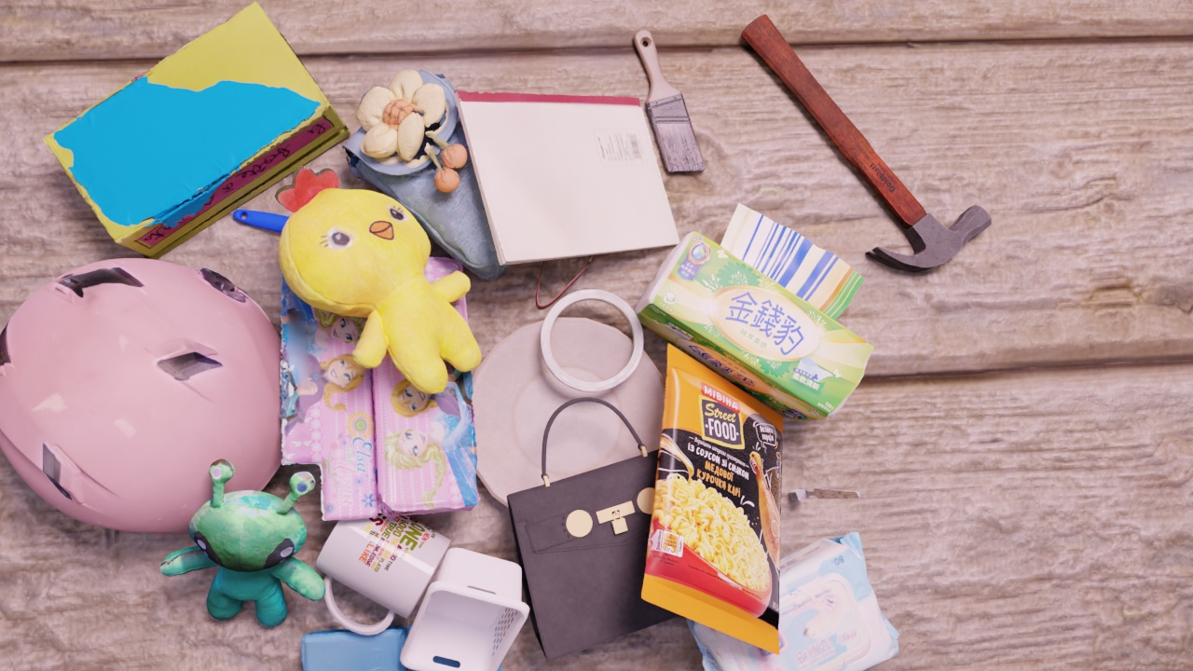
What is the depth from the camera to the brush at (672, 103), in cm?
83.1
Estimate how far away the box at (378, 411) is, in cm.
73.1
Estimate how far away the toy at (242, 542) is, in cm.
69.7
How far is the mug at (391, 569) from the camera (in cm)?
73.6
